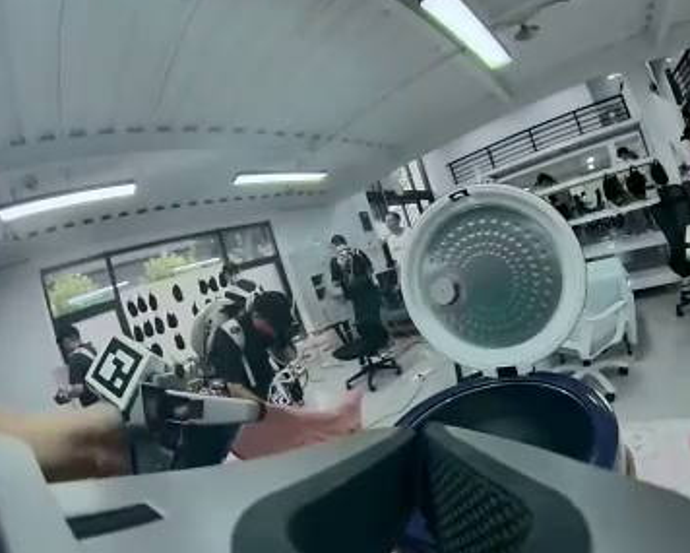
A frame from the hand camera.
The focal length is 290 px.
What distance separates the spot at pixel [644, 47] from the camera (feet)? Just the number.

5.3

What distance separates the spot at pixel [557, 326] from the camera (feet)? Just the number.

1.0

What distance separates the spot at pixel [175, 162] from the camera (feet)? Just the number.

9.9

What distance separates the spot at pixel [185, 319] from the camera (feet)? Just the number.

13.7

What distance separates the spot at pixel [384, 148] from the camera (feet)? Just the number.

14.2

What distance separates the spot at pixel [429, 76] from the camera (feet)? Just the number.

8.3

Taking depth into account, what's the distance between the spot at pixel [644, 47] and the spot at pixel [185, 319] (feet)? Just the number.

22.1

